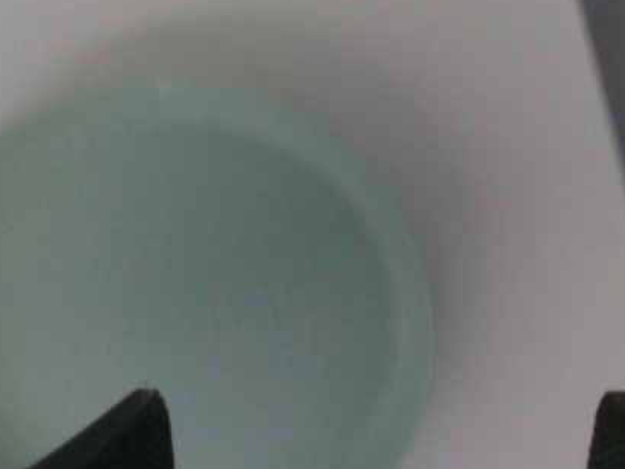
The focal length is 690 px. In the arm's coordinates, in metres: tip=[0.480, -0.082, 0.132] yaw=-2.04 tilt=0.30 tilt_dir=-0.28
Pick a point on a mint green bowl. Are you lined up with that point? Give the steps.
Mint green bowl: at (160, 295)
Where the gripper would land: (381, 327)
Offset right in the picture ≈ -0.082 m
Offset up in the picture ≈ 0.011 m
Picture right, in the arm's axes = (cos(yaw), sin(yaw)) = (cos(-2.04), sin(-2.04)) = (-0.452, -0.892)
Picture up, in the arm's axes = (-sin(yaw), cos(yaw)) = (0.892, -0.452)
Move = offset right * picture right + offset up * picture up = -0.082 * (-0.452, -0.892) + 0.011 * (0.892, -0.452) = (0.047, 0.068) m
New position = tip + move = (0.480, -0.082) + (0.047, 0.068) = (0.527, -0.014) m
Distance to move = sqrt(0.047^2 + 0.068^2) = 0.083 m
Lined up (within 0.02 m)? 0.083 >= 0.02, so no
